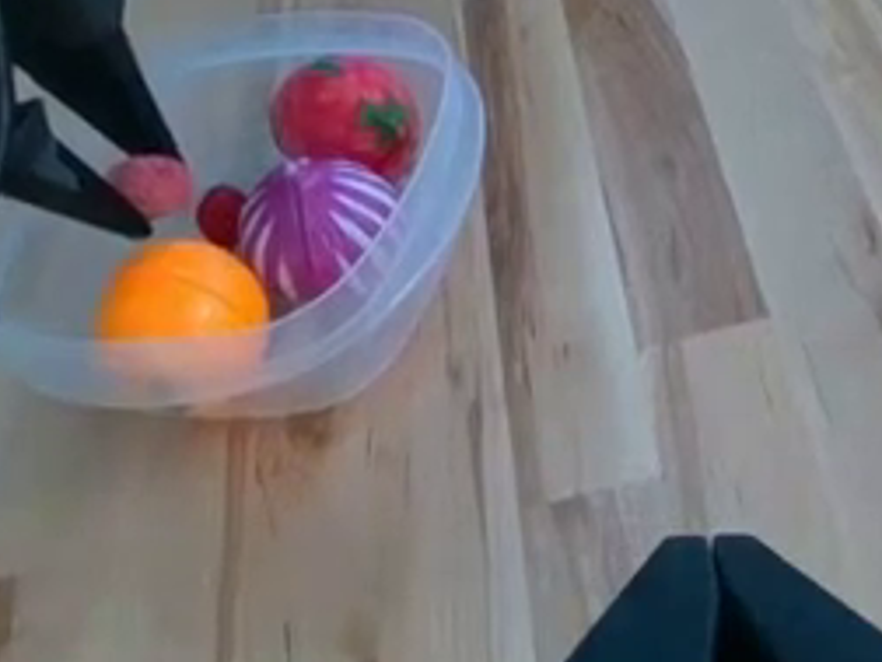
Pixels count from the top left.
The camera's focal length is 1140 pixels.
**For the log: distance between the red tomato at x=348, y=117 and the container at x=36, y=264?**
A straight line from the red tomato at x=348, y=117 to the container at x=36, y=264 would be 136mm long.

**Would the red tomato at x=348, y=117 go between two walls 30mm apart?**
No

**In this picture, how far from the camera is the container?**
The container has a depth from the camera of 423mm.

**Camera distance of the red tomato at x=348, y=117?**
The camera sees the red tomato at x=348, y=117 at a depth of 392mm.

